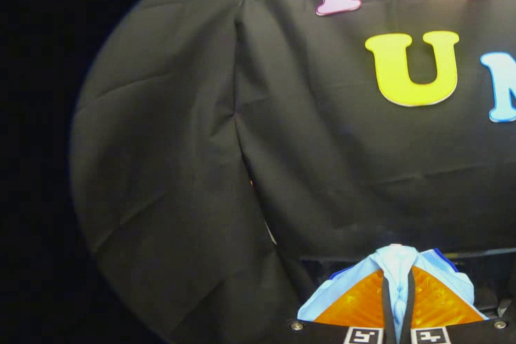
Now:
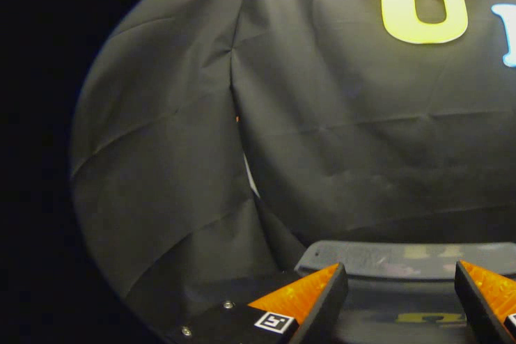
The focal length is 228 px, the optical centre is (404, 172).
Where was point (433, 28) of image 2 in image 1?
[425, 89]
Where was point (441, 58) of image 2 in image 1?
[432, 119]
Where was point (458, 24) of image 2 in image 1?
[448, 82]
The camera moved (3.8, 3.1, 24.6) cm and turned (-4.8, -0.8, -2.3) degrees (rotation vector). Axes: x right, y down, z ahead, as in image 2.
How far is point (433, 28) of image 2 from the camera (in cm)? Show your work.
In image 1: (425, 89)
Lens distortion: too large to triangulate
Depth ~ 46.7 cm
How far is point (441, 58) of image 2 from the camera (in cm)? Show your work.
In image 1: (432, 119)
Lens distortion: too large to triangulate
Depth ~ 50.3 cm
